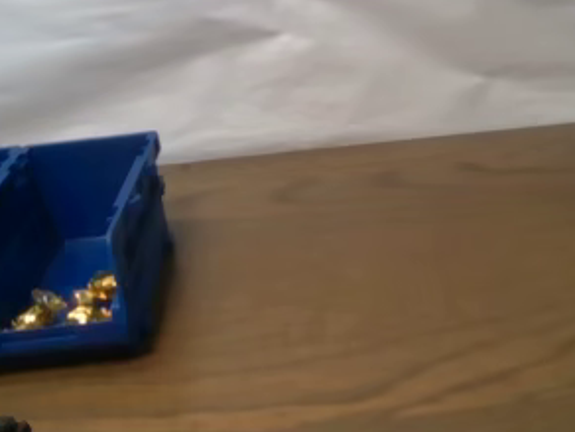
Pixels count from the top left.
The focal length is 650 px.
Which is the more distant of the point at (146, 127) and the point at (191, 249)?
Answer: the point at (146, 127)
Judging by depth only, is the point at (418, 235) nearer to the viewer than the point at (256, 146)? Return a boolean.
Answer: true
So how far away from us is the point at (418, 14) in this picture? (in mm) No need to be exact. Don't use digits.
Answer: five hundred sixty-three millimetres
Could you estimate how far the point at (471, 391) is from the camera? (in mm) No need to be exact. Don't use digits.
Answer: three hundred thirty-one millimetres
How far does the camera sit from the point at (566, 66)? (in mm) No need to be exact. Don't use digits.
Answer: five hundred ninety-one millimetres
